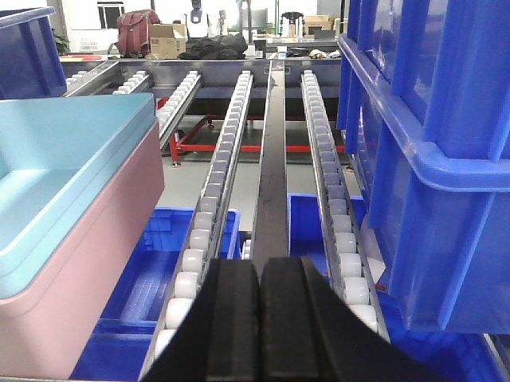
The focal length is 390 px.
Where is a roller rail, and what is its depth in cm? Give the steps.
Location: (213, 202)
Edge pixels: (190, 223), (221, 234)
Size in the image = sqrt((221 - 190)^2 + (234 - 223)^2) = 33 px
True size ≈ 3.9 cm
Depth = focal length * true size / size in the image = 390 * 3.9 / 33 = 46.1 cm
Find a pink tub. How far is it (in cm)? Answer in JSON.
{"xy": [49, 320], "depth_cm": 26.7}
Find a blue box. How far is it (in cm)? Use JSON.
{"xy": [30, 67], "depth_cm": 76.7}
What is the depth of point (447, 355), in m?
0.86
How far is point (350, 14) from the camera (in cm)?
60.4
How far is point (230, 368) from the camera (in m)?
0.07
